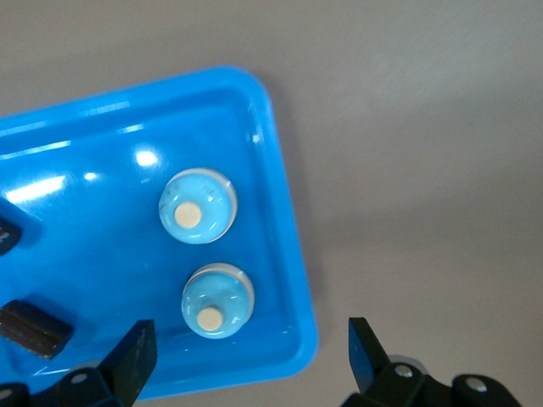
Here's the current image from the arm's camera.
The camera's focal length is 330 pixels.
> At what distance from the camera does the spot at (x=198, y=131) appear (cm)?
28 cm.
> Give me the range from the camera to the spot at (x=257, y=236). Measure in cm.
29 cm.
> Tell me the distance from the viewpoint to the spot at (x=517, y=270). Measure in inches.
12 in.
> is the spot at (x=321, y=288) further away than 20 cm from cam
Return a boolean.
True
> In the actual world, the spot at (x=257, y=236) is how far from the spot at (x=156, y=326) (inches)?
5 in.
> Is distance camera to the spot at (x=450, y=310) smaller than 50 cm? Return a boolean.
True
